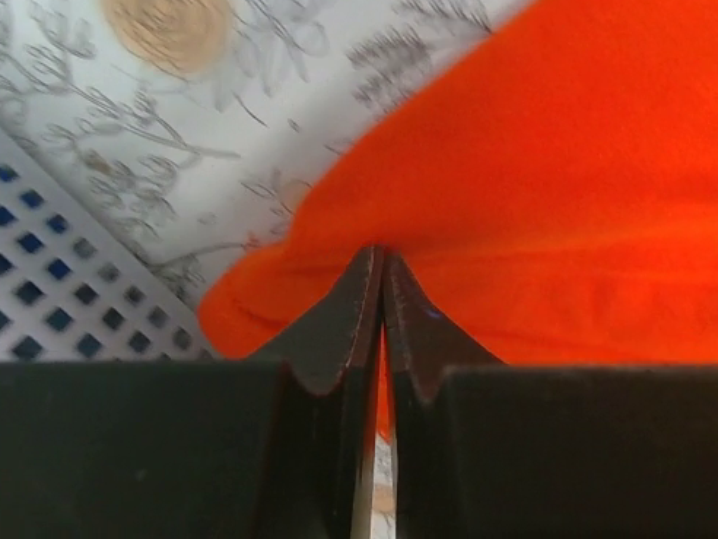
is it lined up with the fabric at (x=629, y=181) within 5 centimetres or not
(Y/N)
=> N
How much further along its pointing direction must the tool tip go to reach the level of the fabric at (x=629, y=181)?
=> 0.9 centimetres in the pointing direction.
